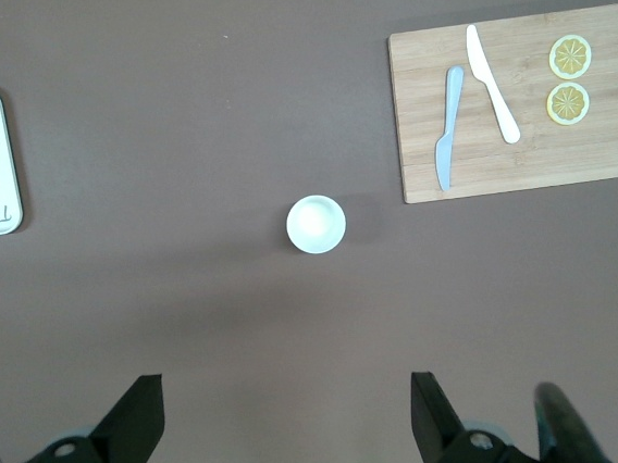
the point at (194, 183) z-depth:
0.63 meters
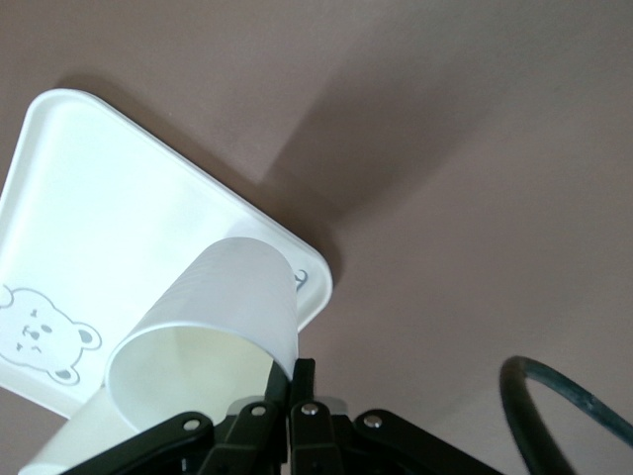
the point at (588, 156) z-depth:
0.22 meters
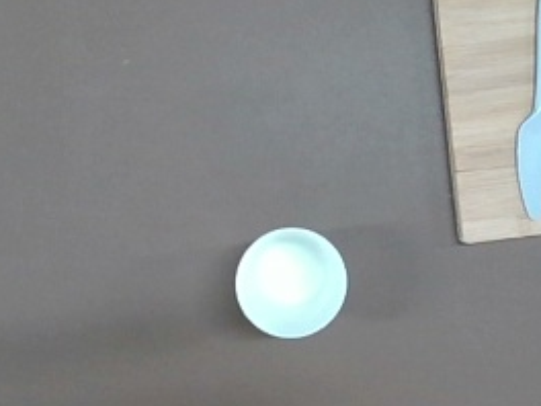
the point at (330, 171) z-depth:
0.62 meters
